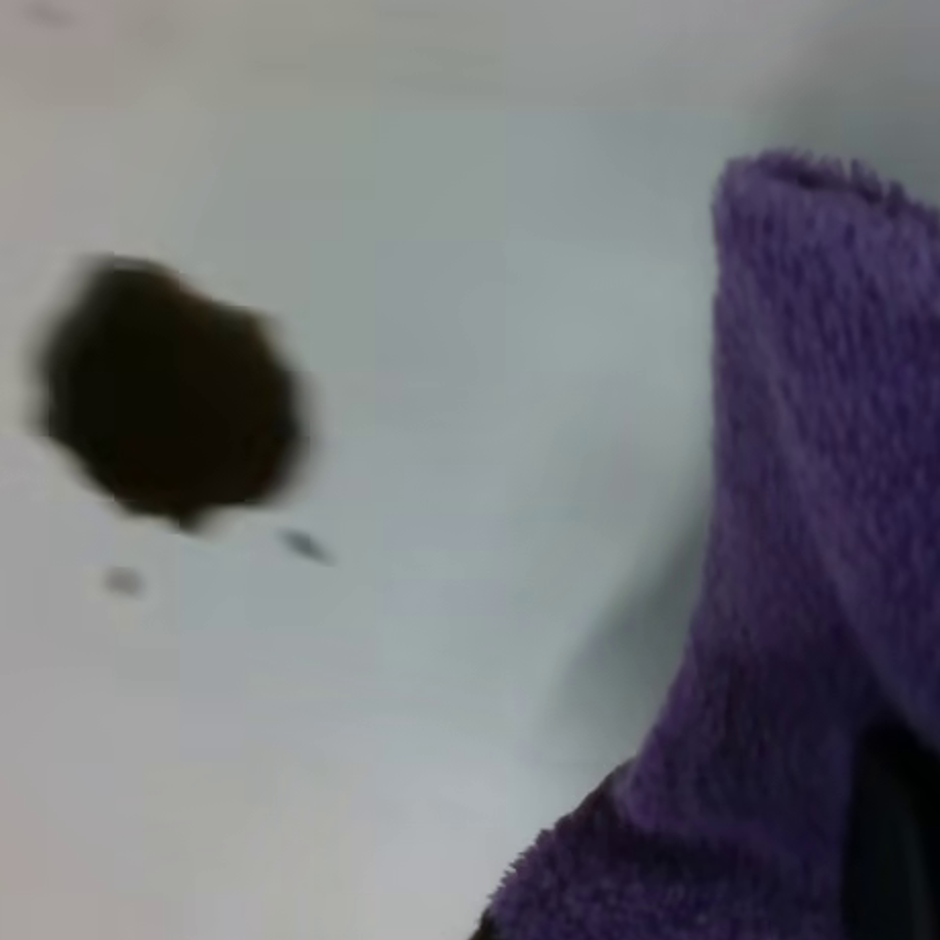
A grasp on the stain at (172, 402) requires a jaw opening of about 4.5 cm.
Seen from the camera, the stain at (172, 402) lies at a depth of 20.0 cm.
